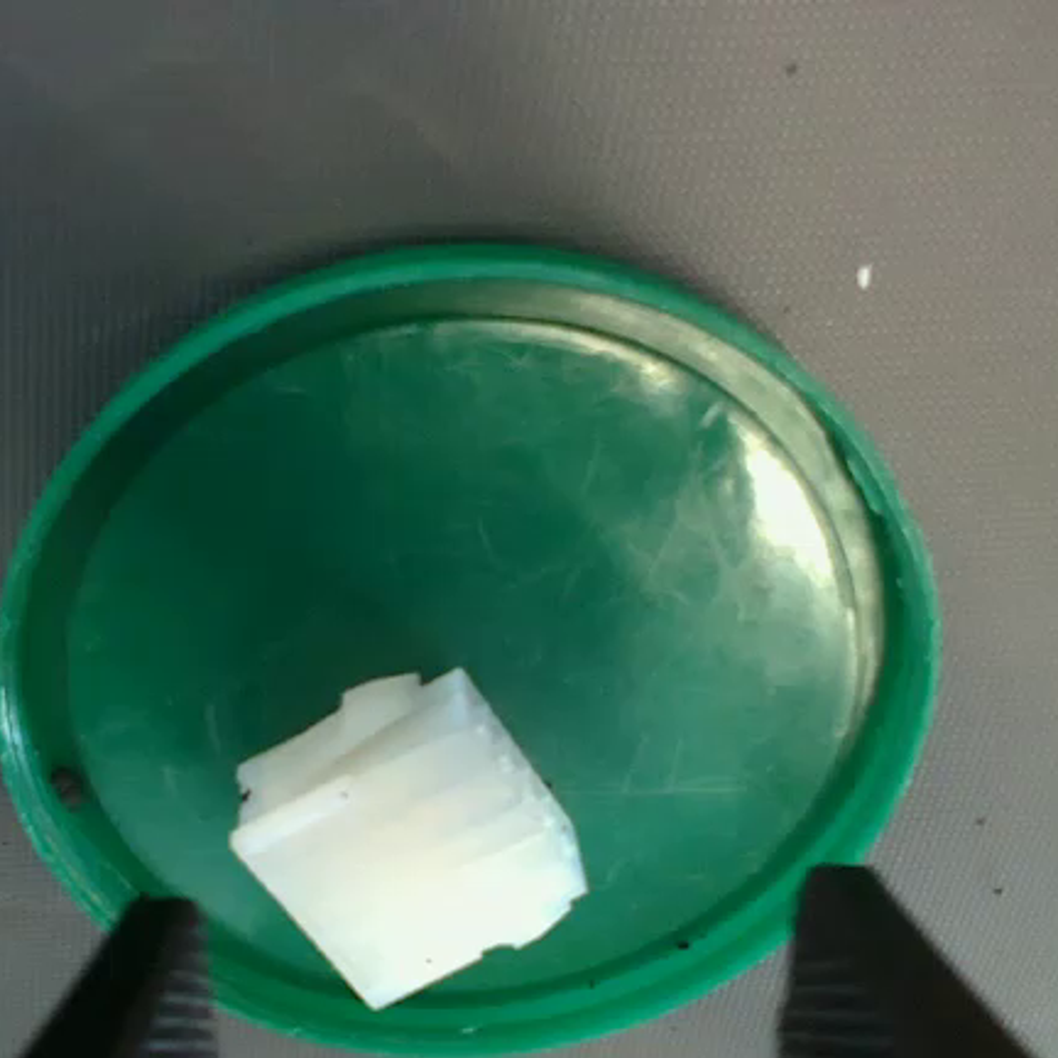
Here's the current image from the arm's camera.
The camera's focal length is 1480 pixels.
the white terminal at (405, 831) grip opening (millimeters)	28
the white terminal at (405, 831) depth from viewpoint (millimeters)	143
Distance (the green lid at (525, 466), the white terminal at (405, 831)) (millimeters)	37
